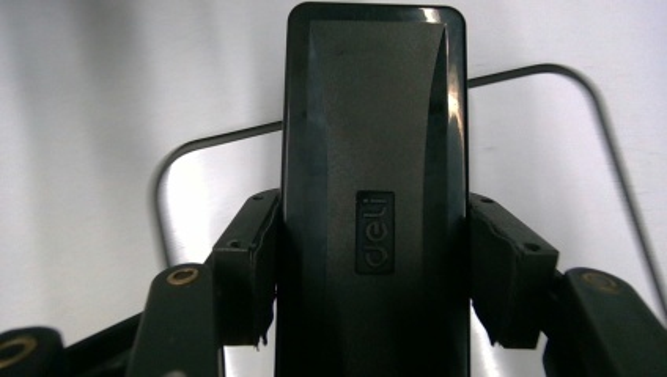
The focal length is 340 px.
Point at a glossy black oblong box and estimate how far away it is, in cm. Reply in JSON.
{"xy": [373, 263], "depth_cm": 7.7}
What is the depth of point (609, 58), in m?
0.132
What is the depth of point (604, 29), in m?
0.133
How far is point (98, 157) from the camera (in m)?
0.118
